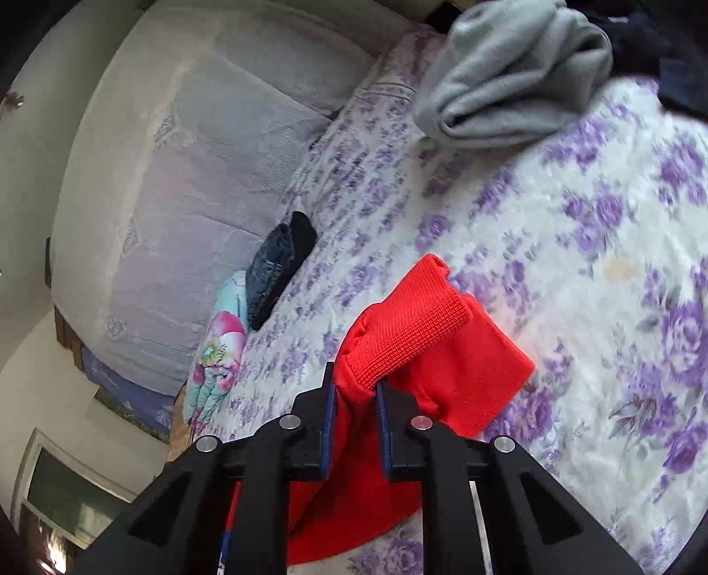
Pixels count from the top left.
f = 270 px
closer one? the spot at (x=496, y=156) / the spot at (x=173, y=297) spot at (x=496, y=156)
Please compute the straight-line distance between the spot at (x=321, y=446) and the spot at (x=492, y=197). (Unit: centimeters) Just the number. 20.9
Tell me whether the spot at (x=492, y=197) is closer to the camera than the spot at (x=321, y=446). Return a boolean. False
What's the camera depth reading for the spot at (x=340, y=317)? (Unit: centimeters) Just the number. 31.2
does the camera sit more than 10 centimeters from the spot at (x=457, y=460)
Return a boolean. False
